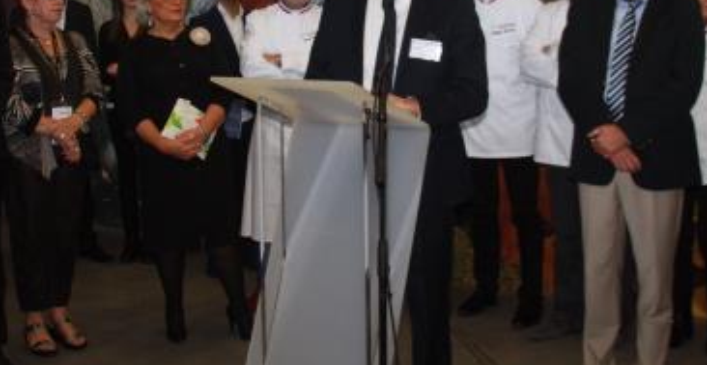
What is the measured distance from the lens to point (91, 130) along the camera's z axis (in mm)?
4353

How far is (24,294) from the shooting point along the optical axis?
440cm

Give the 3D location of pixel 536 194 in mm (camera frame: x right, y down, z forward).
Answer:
(891, 56, 4837)

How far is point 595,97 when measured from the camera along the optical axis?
136 inches

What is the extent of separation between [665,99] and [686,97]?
0.24ft

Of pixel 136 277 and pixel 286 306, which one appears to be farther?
pixel 136 277

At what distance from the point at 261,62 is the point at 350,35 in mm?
1890

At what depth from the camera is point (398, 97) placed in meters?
2.74

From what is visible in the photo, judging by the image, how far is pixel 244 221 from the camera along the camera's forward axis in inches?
195

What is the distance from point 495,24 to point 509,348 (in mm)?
1529

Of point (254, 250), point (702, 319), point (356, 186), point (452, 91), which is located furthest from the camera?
point (254, 250)

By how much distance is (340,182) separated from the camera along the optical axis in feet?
8.21

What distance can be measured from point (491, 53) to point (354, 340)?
100 inches

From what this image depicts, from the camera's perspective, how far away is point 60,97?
417 cm

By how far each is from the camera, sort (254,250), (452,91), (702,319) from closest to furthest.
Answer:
(452,91)
(702,319)
(254,250)

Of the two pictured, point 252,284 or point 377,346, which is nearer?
point 377,346

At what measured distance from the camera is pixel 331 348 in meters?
2.53

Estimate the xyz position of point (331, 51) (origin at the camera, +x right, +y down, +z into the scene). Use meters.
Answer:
(-0.07, -0.41, 3.06)

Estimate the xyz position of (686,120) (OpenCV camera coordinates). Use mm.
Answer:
(1155, -215, 3424)

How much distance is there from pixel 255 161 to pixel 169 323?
87cm

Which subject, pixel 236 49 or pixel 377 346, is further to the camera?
pixel 236 49

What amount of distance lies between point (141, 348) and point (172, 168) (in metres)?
0.83

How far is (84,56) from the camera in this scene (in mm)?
4325
